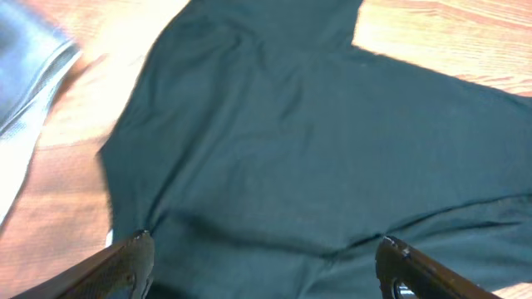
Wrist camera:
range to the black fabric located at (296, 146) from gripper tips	0.207 meters
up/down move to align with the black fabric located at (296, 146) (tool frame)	0.054 meters down
